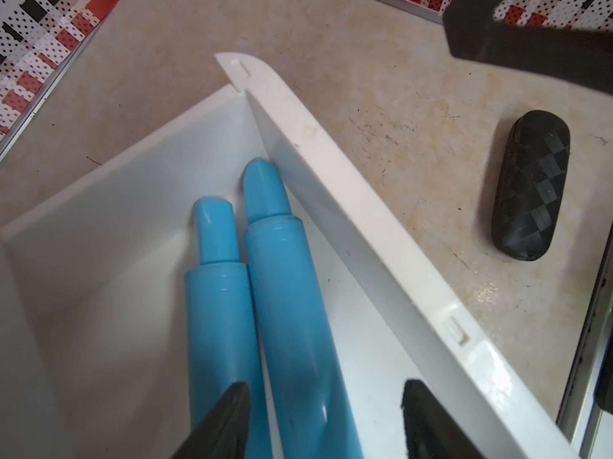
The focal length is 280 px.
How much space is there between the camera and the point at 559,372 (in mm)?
273

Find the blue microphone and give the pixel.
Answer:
[287, 293]

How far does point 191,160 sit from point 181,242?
0.168ft

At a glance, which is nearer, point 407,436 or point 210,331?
point 407,436

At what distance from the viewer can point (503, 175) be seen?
30.7 centimetres

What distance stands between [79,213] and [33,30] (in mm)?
477

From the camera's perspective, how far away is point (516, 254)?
0.28 meters

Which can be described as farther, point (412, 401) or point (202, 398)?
point (202, 398)

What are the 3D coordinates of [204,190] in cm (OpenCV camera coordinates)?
(-5.1, -1.8, 15.0)

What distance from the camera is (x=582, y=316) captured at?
0.28 metres

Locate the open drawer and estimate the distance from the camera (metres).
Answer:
[352, 203], 0.104 metres

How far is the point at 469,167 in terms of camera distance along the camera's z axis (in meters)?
0.33

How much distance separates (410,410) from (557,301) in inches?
12.37

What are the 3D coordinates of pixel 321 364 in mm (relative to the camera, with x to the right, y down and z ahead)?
(7, 55, 121)

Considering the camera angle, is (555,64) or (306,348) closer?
(555,64)

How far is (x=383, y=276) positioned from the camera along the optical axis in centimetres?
10.9

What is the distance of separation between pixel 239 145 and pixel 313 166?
48 mm

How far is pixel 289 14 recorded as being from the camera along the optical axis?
406 millimetres

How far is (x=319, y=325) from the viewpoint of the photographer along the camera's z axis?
0.417ft
